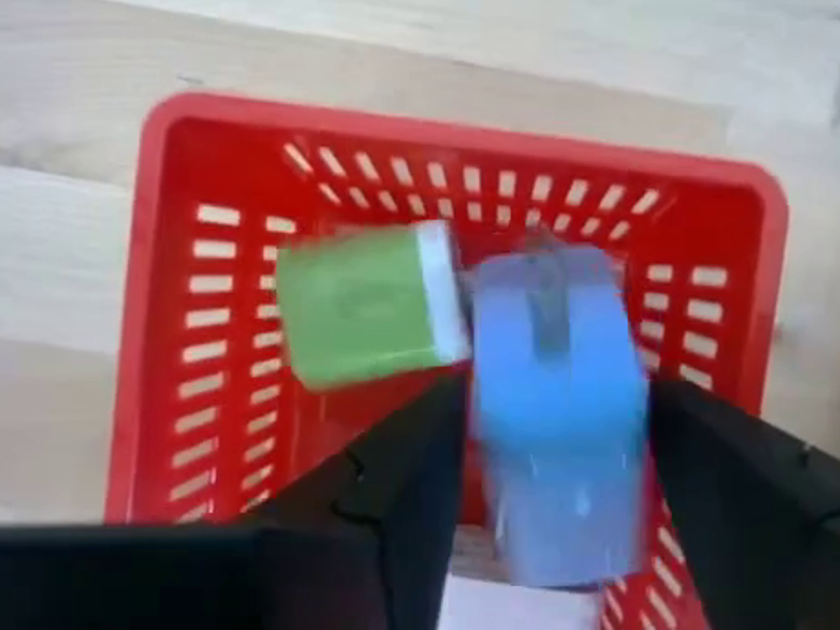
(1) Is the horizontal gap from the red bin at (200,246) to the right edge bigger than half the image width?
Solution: yes
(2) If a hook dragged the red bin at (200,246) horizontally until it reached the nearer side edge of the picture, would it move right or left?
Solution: left
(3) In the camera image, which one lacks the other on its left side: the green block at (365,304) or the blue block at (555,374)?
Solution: the green block
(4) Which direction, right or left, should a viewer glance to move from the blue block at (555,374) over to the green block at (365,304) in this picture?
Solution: left
